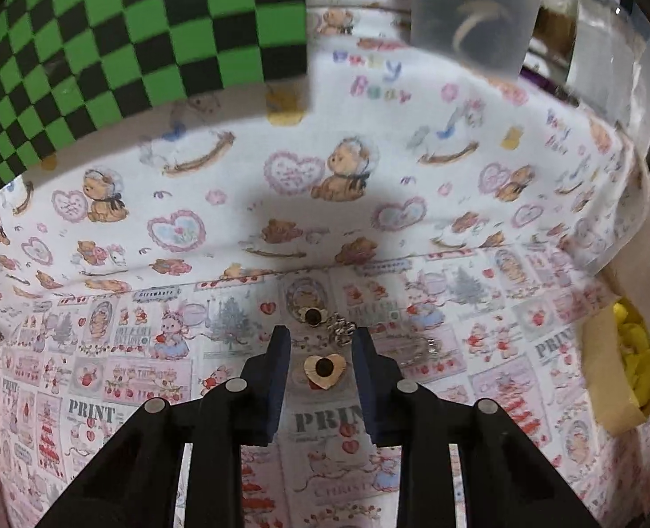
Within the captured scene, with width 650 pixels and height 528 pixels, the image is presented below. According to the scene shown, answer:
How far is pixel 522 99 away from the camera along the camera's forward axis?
100 millimetres

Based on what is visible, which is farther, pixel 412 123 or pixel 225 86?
pixel 412 123

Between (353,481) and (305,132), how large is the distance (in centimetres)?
17.5

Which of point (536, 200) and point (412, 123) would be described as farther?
point (536, 200)

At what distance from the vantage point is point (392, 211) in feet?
0.519

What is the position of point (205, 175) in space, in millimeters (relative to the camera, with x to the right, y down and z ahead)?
(-56, -42, 115)

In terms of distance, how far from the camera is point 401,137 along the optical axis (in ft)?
0.392

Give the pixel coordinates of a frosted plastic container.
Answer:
(470, 15)

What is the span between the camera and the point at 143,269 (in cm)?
16.2

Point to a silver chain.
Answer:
(342, 330)

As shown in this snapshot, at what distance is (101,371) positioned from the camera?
0.449ft

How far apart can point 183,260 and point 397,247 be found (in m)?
0.147

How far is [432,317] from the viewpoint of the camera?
173 millimetres

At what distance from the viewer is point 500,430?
1.97 inches

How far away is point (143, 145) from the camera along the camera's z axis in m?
0.095

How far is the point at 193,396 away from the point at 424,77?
0.687 feet

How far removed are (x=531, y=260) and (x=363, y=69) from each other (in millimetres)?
222

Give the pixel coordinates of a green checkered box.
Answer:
[133, 50]

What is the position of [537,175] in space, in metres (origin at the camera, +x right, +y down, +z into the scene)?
(0.153, -0.063, 0.144)

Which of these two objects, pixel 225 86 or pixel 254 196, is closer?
pixel 225 86

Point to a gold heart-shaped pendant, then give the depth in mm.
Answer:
(325, 370), 153 mm
